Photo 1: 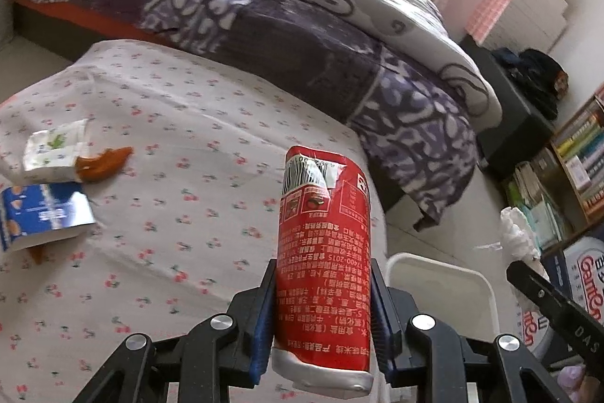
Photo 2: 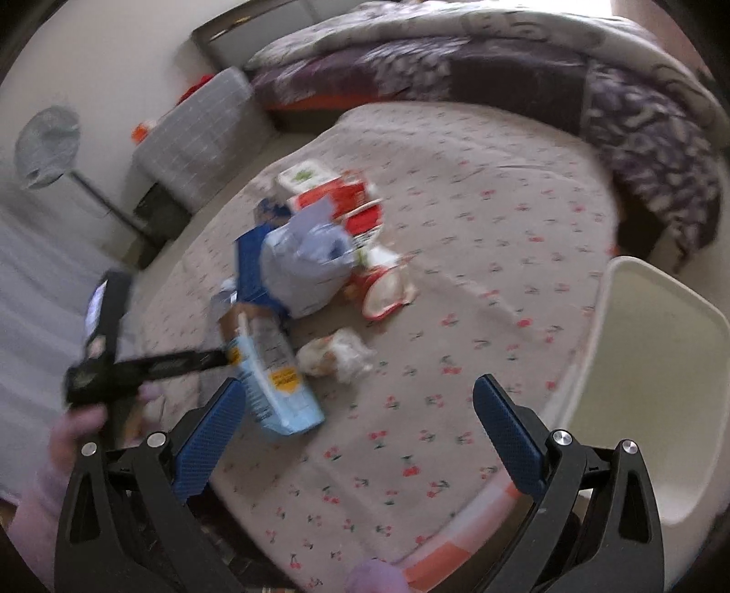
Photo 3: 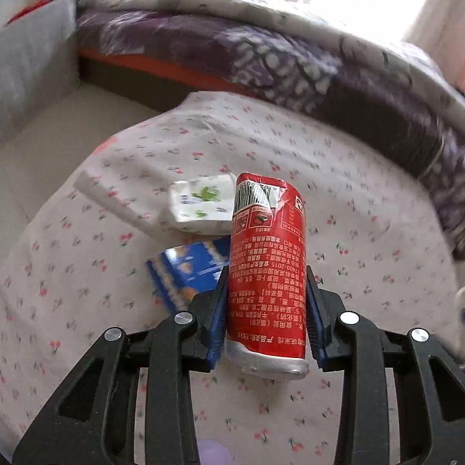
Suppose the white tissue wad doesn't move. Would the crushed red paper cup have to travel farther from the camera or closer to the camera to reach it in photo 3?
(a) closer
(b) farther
(b) farther

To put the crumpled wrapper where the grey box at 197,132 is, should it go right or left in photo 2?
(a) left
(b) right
(a) left

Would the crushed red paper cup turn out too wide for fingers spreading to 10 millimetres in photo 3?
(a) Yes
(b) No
(a) Yes

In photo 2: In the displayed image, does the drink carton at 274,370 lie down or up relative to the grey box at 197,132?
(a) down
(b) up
(a) down

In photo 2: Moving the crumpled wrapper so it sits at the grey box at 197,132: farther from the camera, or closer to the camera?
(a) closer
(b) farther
(b) farther

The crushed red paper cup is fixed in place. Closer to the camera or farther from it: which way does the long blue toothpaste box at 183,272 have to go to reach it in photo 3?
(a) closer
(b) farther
(a) closer

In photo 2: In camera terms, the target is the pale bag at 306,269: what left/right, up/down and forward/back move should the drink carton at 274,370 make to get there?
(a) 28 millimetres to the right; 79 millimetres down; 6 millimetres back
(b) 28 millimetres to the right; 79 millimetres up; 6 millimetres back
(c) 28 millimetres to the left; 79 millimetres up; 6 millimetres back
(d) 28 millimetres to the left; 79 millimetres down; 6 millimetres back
(b) 28 millimetres to the right; 79 millimetres up; 6 millimetres back

